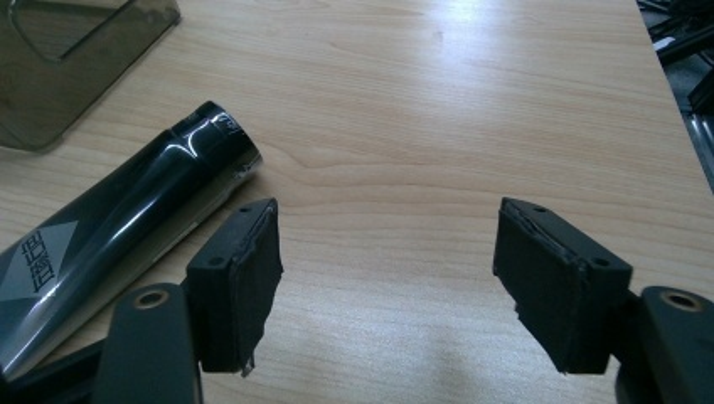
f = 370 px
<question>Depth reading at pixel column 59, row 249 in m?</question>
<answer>roughly 0.137 m</answer>
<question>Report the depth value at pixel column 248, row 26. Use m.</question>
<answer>roughly 0.266 m</answer>
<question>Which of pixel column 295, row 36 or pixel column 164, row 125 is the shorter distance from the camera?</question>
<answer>pixel column 164, row 125</answer>
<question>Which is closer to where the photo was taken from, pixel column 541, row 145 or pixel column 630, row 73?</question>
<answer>pixel column 541, row 145</answer>
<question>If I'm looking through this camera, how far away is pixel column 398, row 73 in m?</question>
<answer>roughly 0.229 m</answer>
